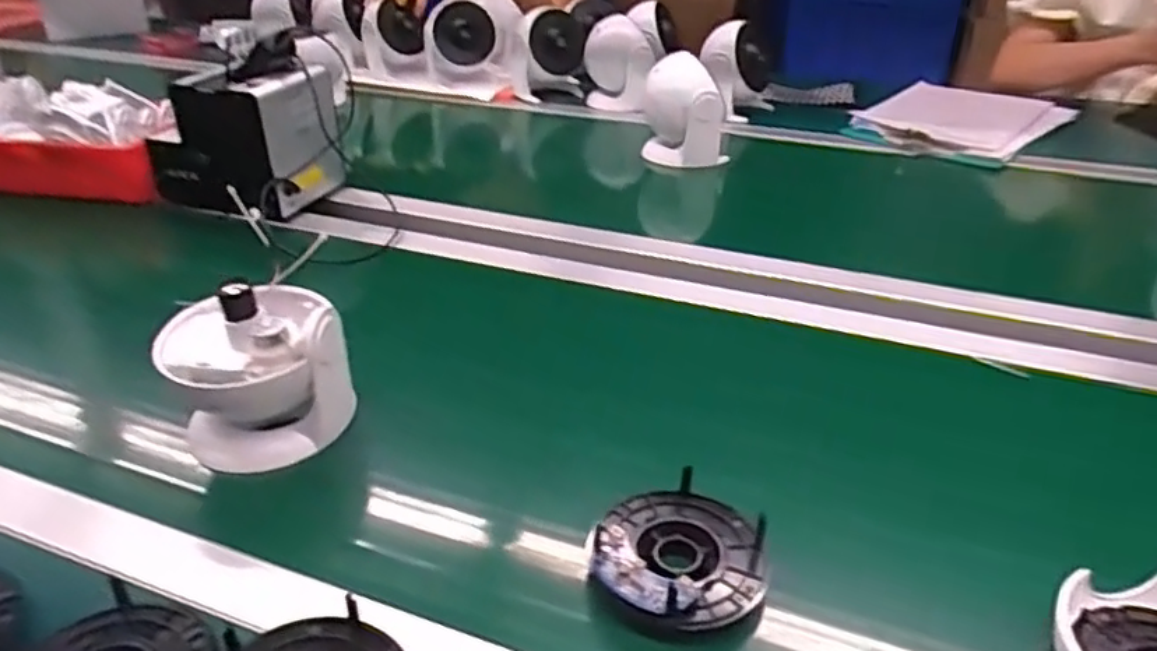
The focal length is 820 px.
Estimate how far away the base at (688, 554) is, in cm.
48.3
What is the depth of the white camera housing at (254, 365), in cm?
57.8
